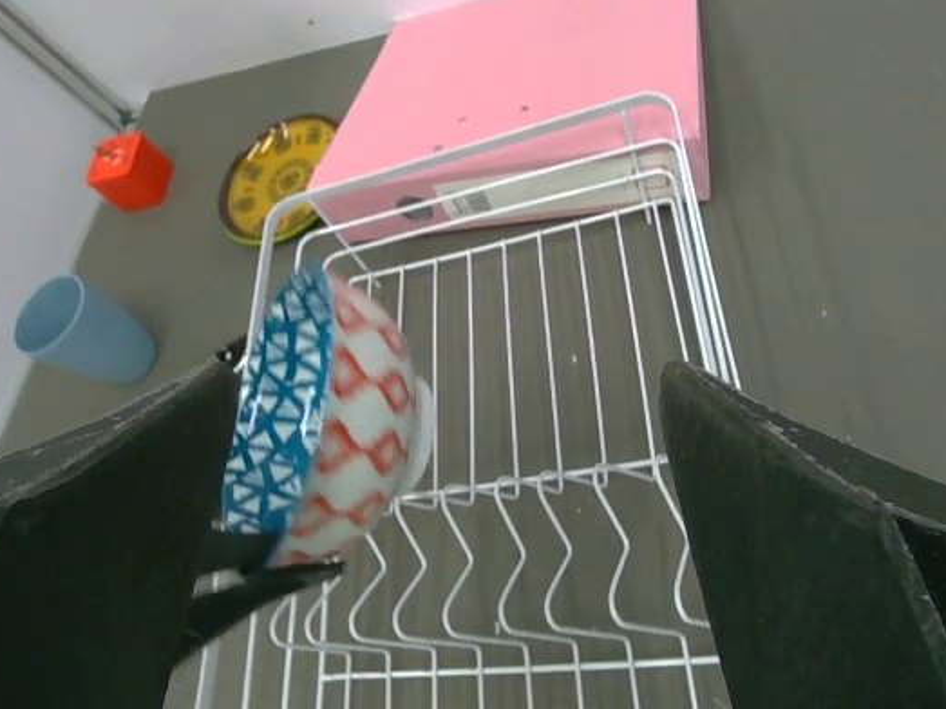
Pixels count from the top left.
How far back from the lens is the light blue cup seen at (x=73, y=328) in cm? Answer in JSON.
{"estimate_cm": 58.9}
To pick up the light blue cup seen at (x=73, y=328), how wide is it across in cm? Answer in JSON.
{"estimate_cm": 7.0}
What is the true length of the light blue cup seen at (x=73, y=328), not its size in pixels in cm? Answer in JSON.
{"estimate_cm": 12.0}
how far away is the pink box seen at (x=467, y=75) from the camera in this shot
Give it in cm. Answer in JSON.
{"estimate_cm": 63.3}
